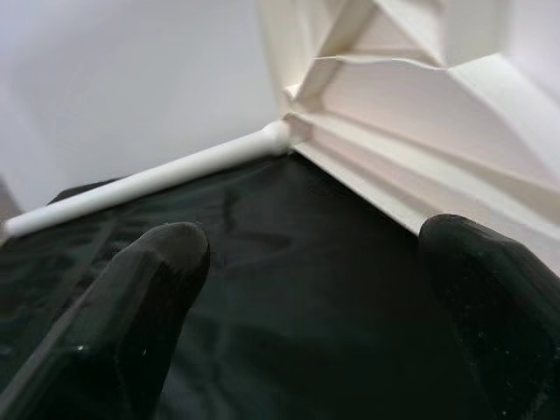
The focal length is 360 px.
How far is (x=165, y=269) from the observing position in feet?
0.232

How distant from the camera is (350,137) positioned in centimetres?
33.7

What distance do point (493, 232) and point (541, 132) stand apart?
111 mm

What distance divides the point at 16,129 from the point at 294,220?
1.578 ft

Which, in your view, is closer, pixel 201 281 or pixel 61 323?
pixel 61 323

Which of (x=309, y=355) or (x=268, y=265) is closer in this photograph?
(x=309, y=355)

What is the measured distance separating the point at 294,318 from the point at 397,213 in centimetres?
13.2

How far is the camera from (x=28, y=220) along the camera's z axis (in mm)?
461

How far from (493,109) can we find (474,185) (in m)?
0.057

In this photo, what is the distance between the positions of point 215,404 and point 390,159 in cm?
21.3

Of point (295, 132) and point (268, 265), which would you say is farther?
point (295, 132)

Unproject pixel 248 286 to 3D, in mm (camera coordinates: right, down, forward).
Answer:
(-28, 61, 280)

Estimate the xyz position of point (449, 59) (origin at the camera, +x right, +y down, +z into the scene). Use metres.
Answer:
(0.089, -0.081, 0.189)

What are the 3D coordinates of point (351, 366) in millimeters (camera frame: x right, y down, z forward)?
(39, 90, 203)

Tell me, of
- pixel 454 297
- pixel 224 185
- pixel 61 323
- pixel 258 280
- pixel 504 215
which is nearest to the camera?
pixel 61 323

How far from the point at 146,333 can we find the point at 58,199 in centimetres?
60.6

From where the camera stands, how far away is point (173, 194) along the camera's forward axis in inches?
18.69

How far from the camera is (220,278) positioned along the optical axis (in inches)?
11.64

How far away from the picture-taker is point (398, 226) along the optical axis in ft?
1.014

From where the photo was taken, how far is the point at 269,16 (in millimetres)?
479

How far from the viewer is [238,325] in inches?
9.73

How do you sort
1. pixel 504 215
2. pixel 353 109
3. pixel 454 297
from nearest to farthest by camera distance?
1. pixel 454 297
2. pixel 504 215
3. pixel 353 109

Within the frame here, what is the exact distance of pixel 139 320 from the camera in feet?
0.199
